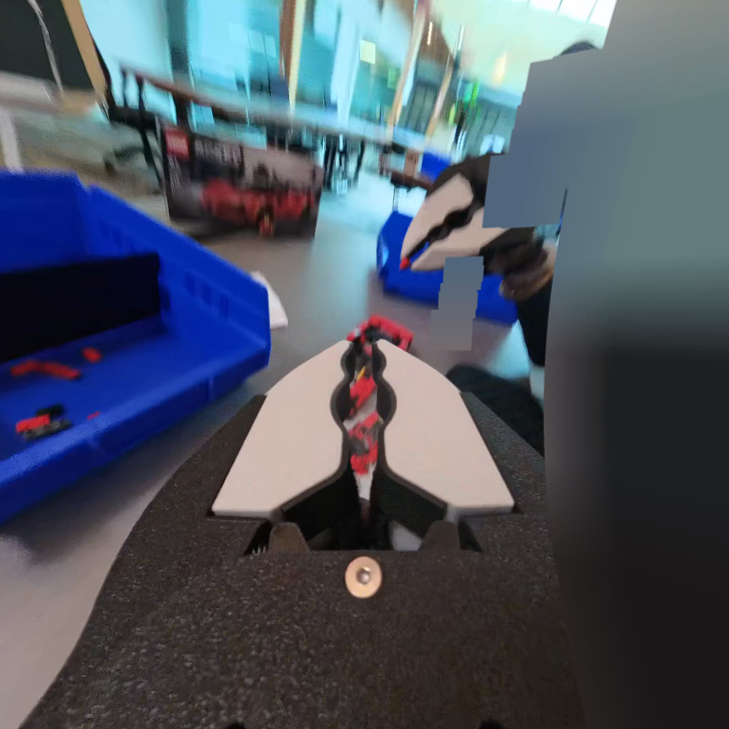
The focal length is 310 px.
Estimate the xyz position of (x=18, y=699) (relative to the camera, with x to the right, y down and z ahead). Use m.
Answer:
(-0.150, 0.146, 0.133)

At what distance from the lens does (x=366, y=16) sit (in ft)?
13.16

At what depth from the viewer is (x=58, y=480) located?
17.0cm

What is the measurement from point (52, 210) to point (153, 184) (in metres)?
3.00

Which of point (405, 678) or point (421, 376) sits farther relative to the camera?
point (421, 376)

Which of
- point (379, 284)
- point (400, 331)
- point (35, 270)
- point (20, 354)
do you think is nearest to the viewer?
point (35, 270)

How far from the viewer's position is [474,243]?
0.24 metres

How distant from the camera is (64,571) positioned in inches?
6.59

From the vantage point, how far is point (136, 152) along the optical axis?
8.610 ft

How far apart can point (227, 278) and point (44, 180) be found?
23.0cm

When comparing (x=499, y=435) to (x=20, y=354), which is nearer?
(x=499, y=435)

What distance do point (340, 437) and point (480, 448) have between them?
0.04m

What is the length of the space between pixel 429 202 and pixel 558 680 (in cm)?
27.4

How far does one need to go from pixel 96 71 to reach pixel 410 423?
0.57 m

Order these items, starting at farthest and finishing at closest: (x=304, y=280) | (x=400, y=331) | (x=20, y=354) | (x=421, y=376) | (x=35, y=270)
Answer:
(x=304, y=280) → (x=400, y=331) → (x=20, y=354) → (x=35, y=270) → (x=421, y=376)

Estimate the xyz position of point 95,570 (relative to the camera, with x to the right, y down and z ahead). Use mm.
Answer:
(-150, 115, 171)

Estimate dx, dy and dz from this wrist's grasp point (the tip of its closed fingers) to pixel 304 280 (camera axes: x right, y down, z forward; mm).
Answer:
(-99, -131, 362)

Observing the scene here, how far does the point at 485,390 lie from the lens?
0.37m

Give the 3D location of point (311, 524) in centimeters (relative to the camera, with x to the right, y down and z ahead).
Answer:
(-1.2, 3.7, 7.0)

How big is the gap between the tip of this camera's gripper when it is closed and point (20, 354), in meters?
0.30

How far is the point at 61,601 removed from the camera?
0.16 meters

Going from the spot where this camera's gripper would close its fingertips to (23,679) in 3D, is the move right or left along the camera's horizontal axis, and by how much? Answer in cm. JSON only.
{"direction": "left", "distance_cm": 15.3}

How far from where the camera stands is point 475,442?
7.9cm

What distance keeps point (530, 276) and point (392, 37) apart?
5.91 meters

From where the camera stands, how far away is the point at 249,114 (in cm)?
207.1

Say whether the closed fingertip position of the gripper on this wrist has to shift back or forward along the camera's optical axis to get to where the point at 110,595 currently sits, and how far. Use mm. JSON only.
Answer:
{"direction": "back", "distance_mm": 93}

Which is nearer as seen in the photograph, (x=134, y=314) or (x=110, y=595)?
(x=110, y=595)
